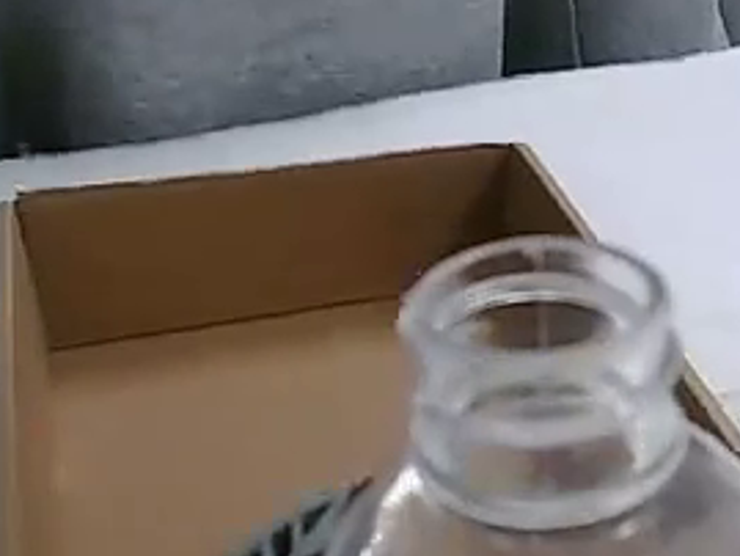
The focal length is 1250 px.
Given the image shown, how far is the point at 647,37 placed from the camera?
58.5 centimetres

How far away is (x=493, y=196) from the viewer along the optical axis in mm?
399

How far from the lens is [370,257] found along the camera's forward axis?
40.0 cm

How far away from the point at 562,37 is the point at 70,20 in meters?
0.231

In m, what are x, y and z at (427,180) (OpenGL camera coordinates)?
(0.018, 0.031, -0.391)

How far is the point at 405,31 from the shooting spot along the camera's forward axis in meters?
0.538

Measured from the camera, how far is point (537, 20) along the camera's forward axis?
1.928 ft

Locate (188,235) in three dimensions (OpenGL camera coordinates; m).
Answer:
(-0.054, 0.013, -0.379)

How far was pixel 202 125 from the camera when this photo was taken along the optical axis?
1.725 feet

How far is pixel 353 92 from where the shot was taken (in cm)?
54.4

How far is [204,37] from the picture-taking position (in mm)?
506

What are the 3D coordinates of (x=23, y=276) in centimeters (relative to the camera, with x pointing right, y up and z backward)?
(-9.5, 0.0, -35.4)

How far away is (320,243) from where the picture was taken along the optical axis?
39.2 cm
